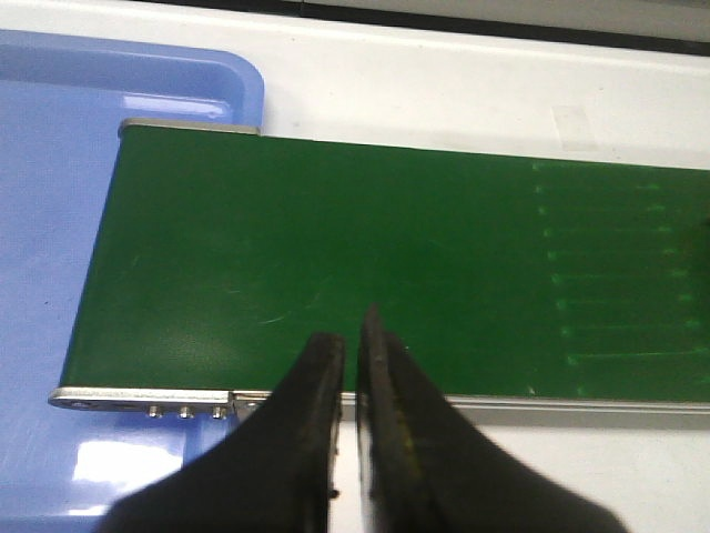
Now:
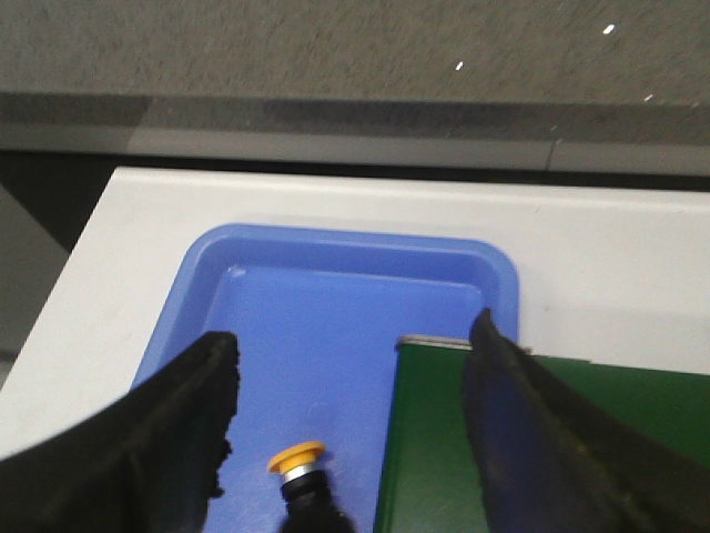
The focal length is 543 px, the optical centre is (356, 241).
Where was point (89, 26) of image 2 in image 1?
out of view
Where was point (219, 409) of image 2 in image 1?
on the gripper
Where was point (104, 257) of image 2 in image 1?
out of view
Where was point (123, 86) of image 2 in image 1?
out of view
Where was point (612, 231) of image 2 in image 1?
[360, 60]
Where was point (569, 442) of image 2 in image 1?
on the gripper
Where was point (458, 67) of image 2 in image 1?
out of view
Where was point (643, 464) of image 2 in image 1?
on the gripper
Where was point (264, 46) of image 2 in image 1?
out of view
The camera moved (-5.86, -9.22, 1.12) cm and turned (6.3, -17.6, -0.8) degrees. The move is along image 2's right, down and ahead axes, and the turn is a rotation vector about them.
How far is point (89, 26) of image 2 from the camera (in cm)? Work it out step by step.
Same point in image 1: out of view, so can't triangulate
Estimated depth ≈ 52.7 cm
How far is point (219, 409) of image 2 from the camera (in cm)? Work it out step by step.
Same point in image 1: it moves with the camera, so can't triangulate
Estimated depth ≈ 10.0 cm
